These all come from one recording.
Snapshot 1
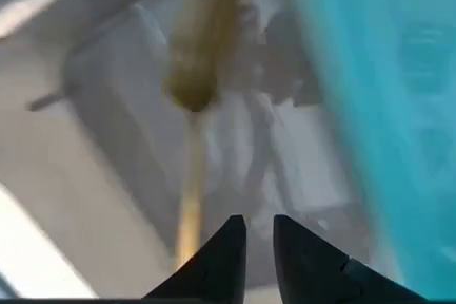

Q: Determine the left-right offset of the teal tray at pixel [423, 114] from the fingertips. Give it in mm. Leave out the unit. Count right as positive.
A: 71
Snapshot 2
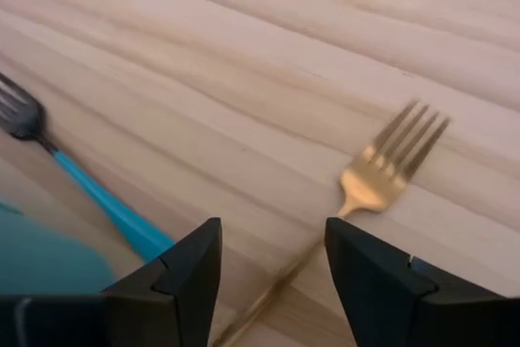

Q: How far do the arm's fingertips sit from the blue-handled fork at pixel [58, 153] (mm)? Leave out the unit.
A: 139
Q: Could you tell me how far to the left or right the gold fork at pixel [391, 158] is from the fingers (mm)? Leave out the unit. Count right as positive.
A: 54
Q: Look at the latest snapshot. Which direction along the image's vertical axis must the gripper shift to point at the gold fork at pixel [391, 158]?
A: up
